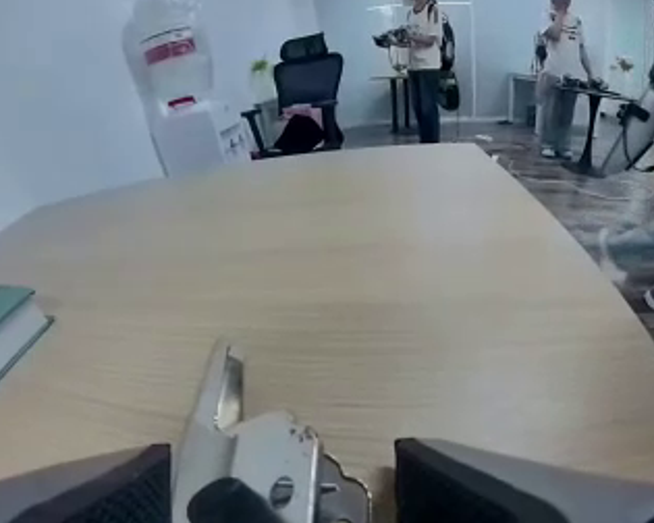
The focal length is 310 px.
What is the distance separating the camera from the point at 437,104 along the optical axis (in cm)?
272.6

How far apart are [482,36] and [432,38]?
7.701ft

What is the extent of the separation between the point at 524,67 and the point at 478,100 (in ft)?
2.837

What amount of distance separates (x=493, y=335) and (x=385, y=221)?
14.9 cm

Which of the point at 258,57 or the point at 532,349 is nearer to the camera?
the point at 532,349

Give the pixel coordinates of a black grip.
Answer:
(254, 517)

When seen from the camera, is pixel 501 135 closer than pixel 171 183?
No

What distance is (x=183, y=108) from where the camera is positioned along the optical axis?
1106 millimetres

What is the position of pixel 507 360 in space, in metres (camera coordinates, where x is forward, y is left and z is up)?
(0.144, -0.092, -0.048)

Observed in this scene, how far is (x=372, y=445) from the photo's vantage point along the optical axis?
4.55 inches

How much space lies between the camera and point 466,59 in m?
3.971

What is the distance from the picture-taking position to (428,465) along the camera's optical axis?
0.067 m

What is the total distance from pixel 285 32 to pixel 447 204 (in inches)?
156.18

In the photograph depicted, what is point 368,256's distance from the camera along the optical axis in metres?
0.237

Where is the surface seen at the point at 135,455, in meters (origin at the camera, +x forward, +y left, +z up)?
(0.065, 0.051, -0.052)

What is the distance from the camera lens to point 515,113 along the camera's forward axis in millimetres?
4250

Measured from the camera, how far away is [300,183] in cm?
39.7

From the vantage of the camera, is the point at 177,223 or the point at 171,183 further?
the point at 171,183
